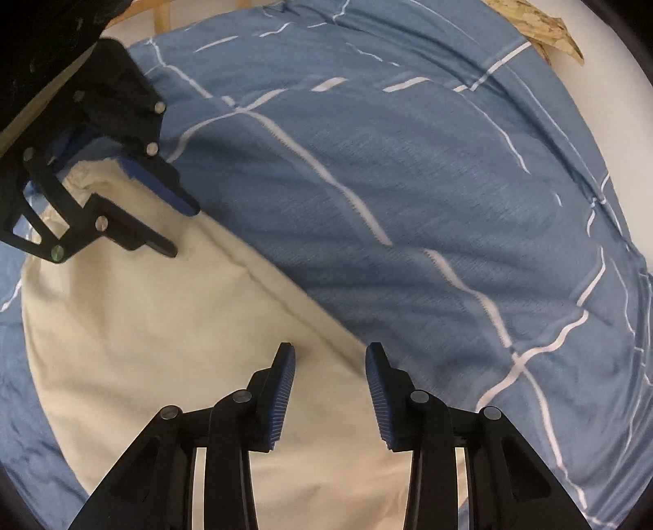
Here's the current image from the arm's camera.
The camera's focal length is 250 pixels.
Point to the bedspread, then give the depth in inches.
(x=408, y=183), 6.4 in

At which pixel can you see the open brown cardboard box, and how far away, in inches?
No open brown cardboard box in view, so I can't say.

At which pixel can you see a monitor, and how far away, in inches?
I can't spot any monitor.

